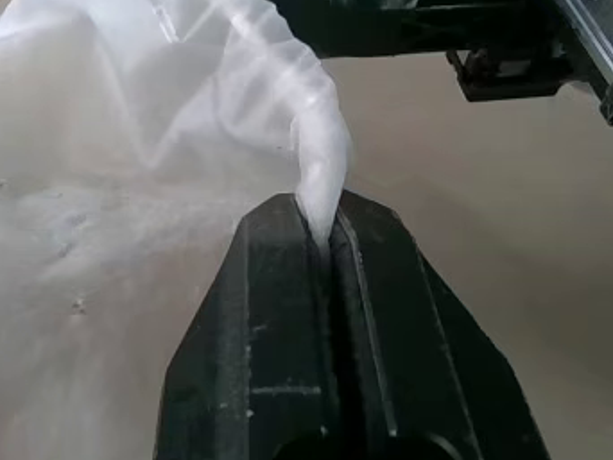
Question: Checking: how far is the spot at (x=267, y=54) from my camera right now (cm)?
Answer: 10.7 cm.

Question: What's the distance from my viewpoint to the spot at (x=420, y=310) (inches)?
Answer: 2.7 in.

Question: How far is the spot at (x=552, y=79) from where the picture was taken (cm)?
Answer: 17.9 cm.

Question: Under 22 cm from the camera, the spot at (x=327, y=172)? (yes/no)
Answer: Yes.

